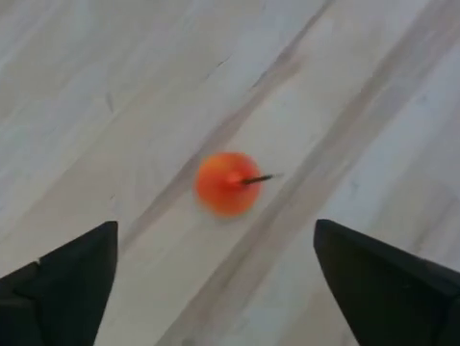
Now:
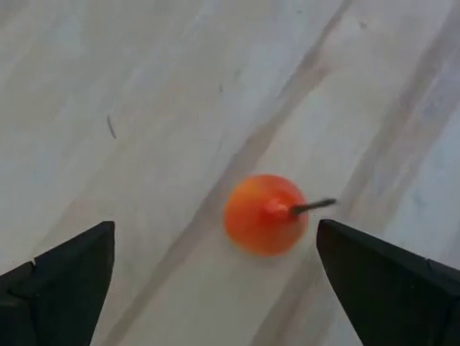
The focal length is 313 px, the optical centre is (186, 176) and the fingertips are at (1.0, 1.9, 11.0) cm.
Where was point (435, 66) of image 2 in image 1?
[390, 71]
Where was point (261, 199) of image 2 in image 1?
[223, 172]
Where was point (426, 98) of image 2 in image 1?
[376, 100]
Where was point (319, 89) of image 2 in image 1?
[289, 82]
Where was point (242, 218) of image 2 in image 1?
[207, 185]
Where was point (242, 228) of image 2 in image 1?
[207, 194]
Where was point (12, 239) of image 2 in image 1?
[25, 186]
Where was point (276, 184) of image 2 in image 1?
[238, 161]
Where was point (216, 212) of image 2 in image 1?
[191, 177]
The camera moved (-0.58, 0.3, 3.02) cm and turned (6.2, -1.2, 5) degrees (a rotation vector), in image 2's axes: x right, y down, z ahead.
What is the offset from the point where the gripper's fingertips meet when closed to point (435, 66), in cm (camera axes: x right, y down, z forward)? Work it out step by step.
Match in image 1: (390, 71)
Lens distortion: small
Corrected for the turn = (390, 71) rotated by (-6.2, 1.2, -5) degrees = (384, 89)
Disparity in x = 384 - 435 = -51 px
Pixels from centre = 384 - 186 = 198 px
Depth = (focal length * move right - pixels from centre * move ahead) / disparity = (313 * (-0.58) - 198 * 3.02) / (-51) = (-181.54 - 597.96) / (-51) = -779.5 / (-51) = 15.3 cm
Right of the camera ≈ 12.4 cm
Down from the camera ≈ -5.5 cm
From the fingertips = (right, down, depth) - fingertips = (12.4, -5.5, 15.3) - (1.0, 1.9, 11.0) = (11.4, -7.4, 4.3) cm
Would closing now pinch that exact spot? no
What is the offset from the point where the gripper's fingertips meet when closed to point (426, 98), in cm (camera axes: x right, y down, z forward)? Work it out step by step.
Match in image 1: (376, 100)
Lens distortion: small
Corrected for the turn = (376, 100) rotated by (-6.2, 1.2, -5) degrees = (375, 118)
Disparity in x = 375 - 426 = -51 px
Pixels from centre = 375 - 186 = 189 px
Depth = (focal length * move right - pixels from centre * move ahead) / disparity = (313 * (-0.58) - 189 * 3.02) / (-51) = (-181.54 - 570.78) / (-51) = -752.32 / (-51) = 14.8 cm
Right of the camera ≈ 11.6 cm
Down from the camera ≈ -3.7 cm
From the fingertips = (right, down, depth) - fingertips = (11.6, -3.7, 14.8) - (1.0, 1.9, 11.0) = (10.6, -5.6, 3.8) cm
Would closing now pinch that exact spot? no
